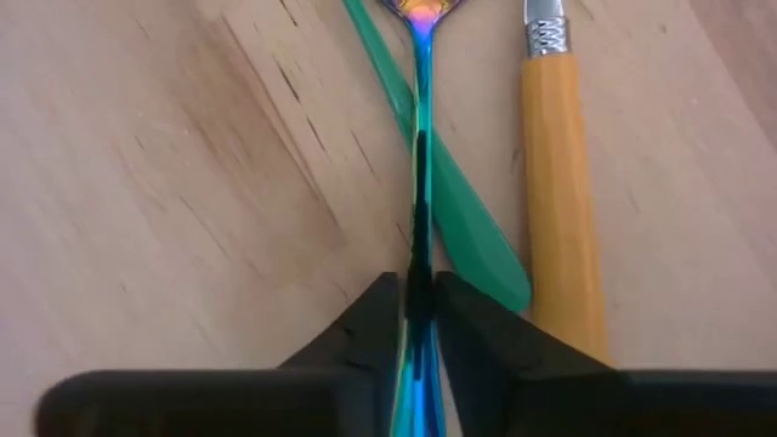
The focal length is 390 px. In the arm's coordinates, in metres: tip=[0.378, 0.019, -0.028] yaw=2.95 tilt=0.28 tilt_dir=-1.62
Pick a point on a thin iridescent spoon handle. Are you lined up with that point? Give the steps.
Thin iridescent spoon handle: at (418, 182)
Going straight down, the gripper lands at: (422, 288)
Error right in the picture ≈ -0.003 m
Error up in the picture ≈ 0.029 m
Picture right, in the arm's axes = (cos(yaw), sin(yaw)) = (cos(2.95), sin(2.95)) = (-0.982, 0.190)
Picture up, in the arm's axes = (-sin(yaw), cos(yaw)) = (-0.190, -0.982)
Move = error right × picture right + error up × picture up = -0.003 × (-0.982, 0.190) + 0.029 × (-0.190, -0.982) = (-0.003, -0.029) m
Goal = tip + move = (0.378, 0.019) + (-0.003, -0.029) = (0.375, -0.010) m
Length of the move = √((-0.003)² + (-0.029)²) = 0.029 m
Lined up (within 0.02 m)? 0.029 ≥ 0.02, so no
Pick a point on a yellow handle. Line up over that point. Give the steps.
Yellow handle: at (562, 193)
Going straight down, the gripper lands at: (422, 288)
Error right in the picture ≈ 0.030 m
Error up in the picture ≈ 0.026 m
Picture right, in the arm's axes = (cos(yaw), sin(yaw)) = (cos(2.95), sin(2.95)) = (-0.982, 0.190)
Picture up, in the arm's axes = (-sin(yaw), cos(yaw)) = (-0.190, -0.982)
Move = error right × picture right + error up × picture up = 0.030 × (-0.982, 0.190) + 0.026 × (-0.190, -0.982) = (-0.034, -0.020) m
Goal = tip + move = (0.378, 0.019) + (-0.034, -0.020) = (0.344, -0.001) m
Length of the move = √((-0.034)² + (-0.020)²) = 0.039 m
Lined up already (within 0.02 m)? 0.039 ≥ 0.02, so no
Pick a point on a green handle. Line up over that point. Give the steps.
Green handle: at (468, 231)
Going straight down, the gripper lands at: (422, 288)
Error right in the picture ≈ 0.009 m
Error up in the picture ≈ 0.018 m
Picture right, in the arm's axes = (cos(yaw), sin(yaw)) = (cos(2.95), sin(2.95)) = (-0.982, 0.190)
Picture up, in the arm's axes = (-sin(yaw), cos(yaw)) = (-0.190, -0.982)
Move = error right × picture right + error up × picture up = 0.009 × (-0.982, 0.190) + 0.018 × (-0.190, -0.982) = (-0.012, -0.016) m
Goal = tip + move = (0.378, 0.019) + (-0.012, -0.016) = (0.366, 0.003) m
Length of the move = √((-0.012)² + (-0.016)²) = 0.02000 m
Lined up already (within 0.02 m)? 0.02000 ≥ 0.02, so no
